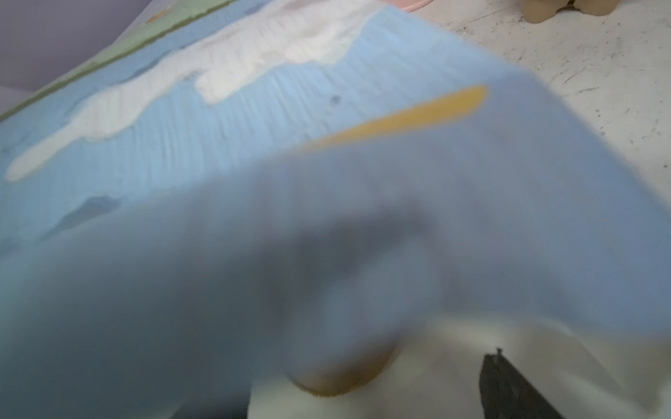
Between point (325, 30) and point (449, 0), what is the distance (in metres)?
0.271

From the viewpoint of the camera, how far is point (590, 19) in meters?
0.214

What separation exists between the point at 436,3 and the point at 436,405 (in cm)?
30.7

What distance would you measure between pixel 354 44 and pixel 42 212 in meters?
0.082

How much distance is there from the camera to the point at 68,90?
0.373ft

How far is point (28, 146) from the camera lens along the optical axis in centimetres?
10.1

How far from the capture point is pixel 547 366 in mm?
140

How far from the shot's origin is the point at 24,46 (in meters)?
0.495

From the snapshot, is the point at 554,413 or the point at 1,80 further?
the point at 1,80

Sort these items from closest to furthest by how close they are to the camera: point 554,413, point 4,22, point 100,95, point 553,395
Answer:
1. point 554,413
2. point 100,95
3. point 553,395
4. point 4,22

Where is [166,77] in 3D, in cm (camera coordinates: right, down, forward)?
(-4.9, -3.7, 9.6)

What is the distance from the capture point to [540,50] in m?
0.218

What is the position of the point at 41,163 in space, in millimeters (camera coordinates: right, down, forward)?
(-79, -12, 93)

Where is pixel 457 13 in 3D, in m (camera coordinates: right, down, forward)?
(0.110, -0.165, 0.270)

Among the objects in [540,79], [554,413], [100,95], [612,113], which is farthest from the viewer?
[540,79]

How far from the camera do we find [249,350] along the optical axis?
66mm

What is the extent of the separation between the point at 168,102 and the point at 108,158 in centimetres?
1.9

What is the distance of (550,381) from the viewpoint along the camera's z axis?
13.8cm

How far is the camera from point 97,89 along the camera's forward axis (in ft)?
0.350

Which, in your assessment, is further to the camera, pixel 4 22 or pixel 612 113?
pixel 4 22

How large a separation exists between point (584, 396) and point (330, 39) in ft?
0.542

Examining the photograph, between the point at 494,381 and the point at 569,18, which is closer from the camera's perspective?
the point at 494,381

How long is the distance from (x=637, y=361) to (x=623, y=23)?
8.35 inches
